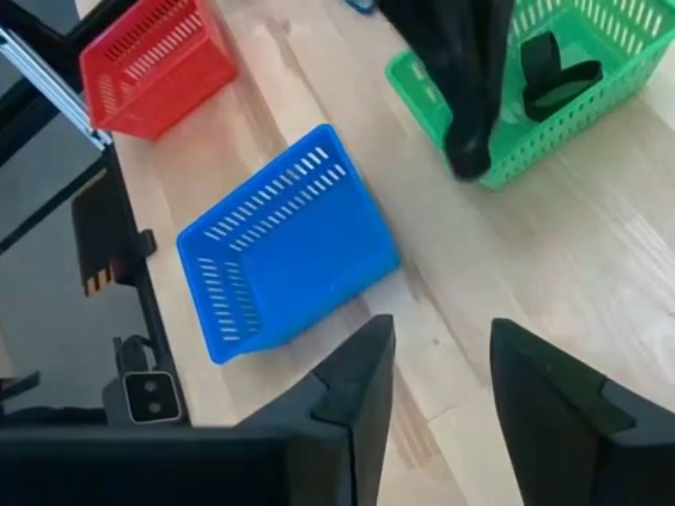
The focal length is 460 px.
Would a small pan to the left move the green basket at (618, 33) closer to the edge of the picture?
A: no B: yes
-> B
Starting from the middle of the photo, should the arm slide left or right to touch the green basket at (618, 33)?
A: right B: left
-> A
